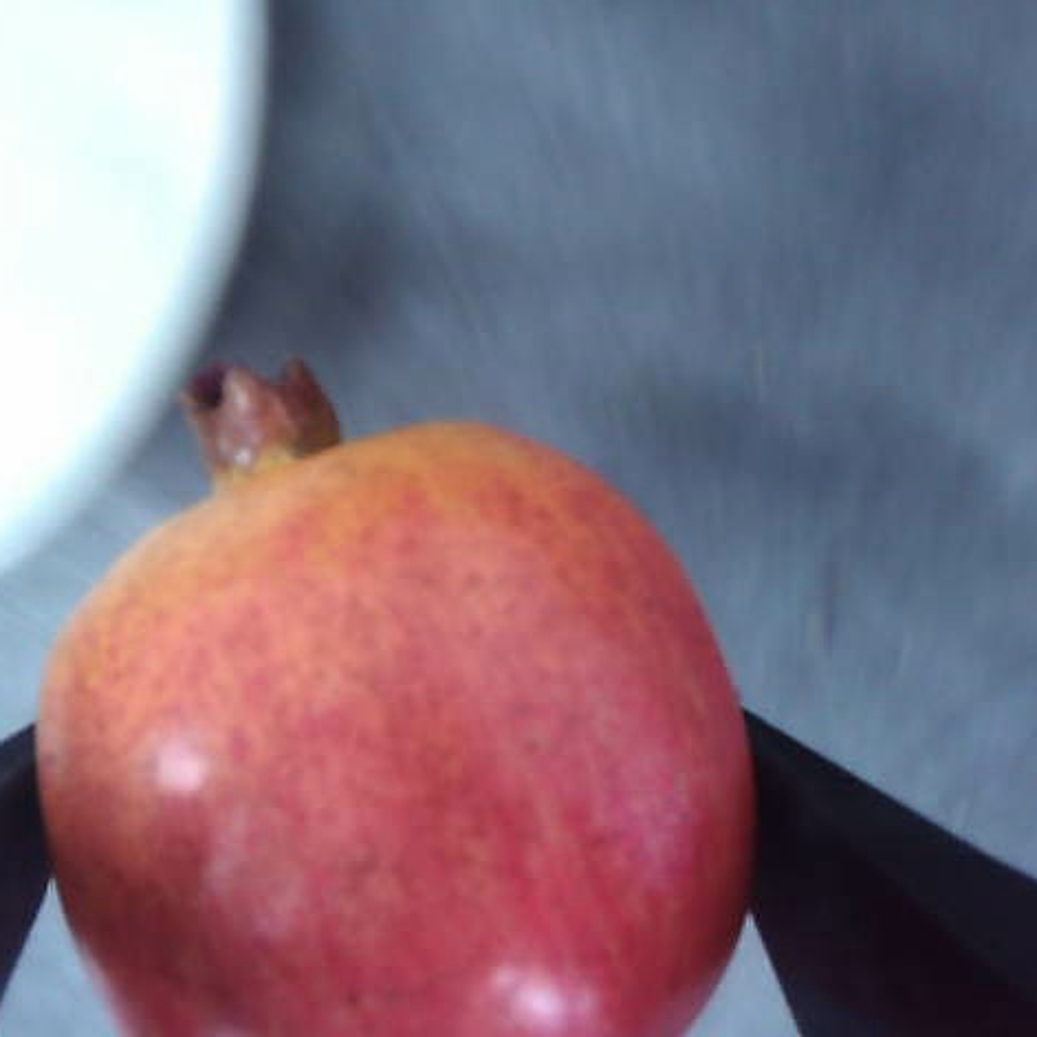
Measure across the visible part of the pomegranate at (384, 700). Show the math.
Real size ≈ 6.7 cm
Endpoints: (42, 700), (736, 700)
Size in pixels = 736 - 42 = 694 px
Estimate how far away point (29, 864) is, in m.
0.11
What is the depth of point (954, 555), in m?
0.17
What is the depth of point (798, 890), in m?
0.10
